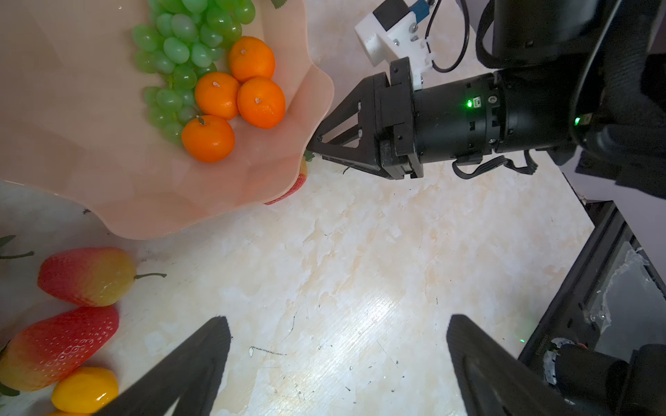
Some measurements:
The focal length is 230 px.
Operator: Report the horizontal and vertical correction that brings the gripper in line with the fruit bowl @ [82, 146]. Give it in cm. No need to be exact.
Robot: left: 19 centimetres, then up: 4 centimetres
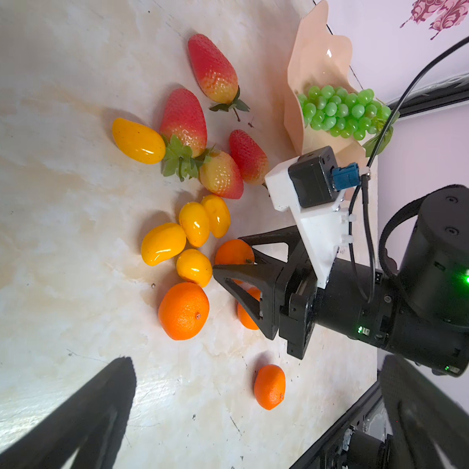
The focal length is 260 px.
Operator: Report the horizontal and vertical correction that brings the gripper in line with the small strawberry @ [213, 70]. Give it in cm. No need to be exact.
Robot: left: 4 centimetres, then up: 10 centimetres
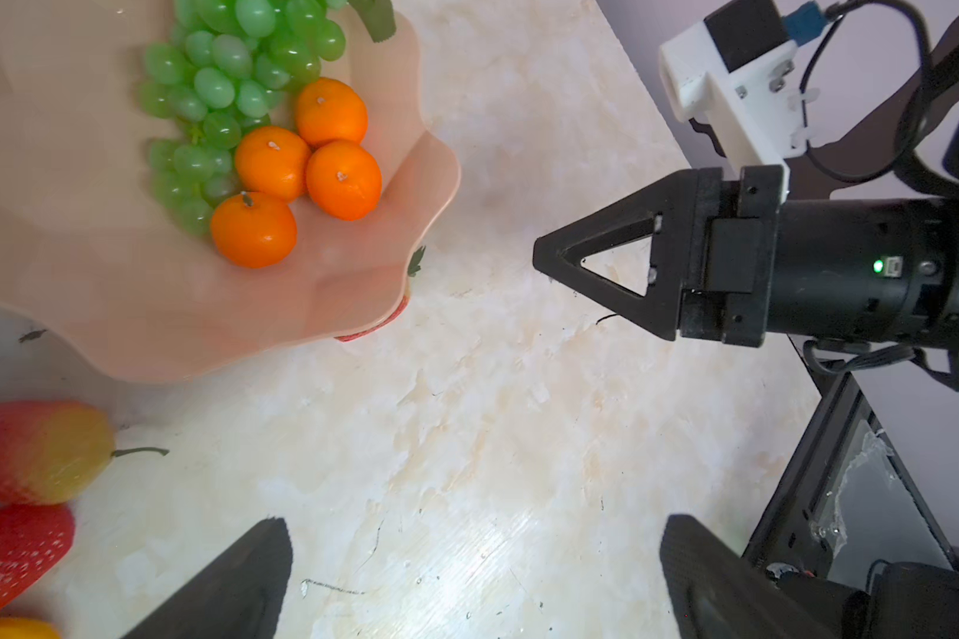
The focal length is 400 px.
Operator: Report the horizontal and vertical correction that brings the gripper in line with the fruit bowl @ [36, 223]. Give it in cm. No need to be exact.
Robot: left: 20 centimetres, then up: 4 centimetres
